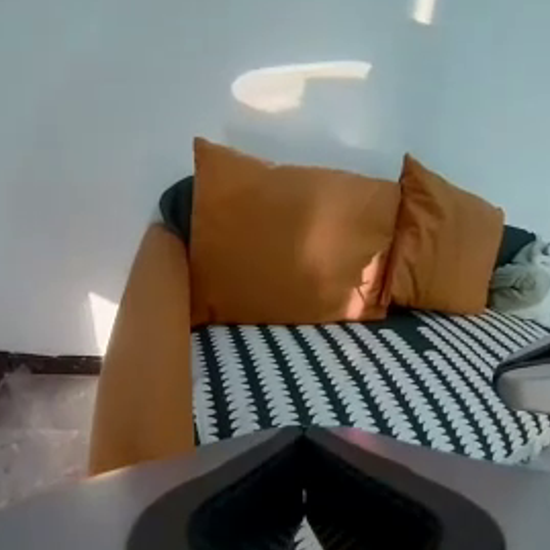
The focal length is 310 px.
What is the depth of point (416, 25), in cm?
58.2
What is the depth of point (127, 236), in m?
0.649
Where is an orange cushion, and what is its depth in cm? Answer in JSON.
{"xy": [287, 246], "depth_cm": 59.1}
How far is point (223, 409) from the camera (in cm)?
46.3
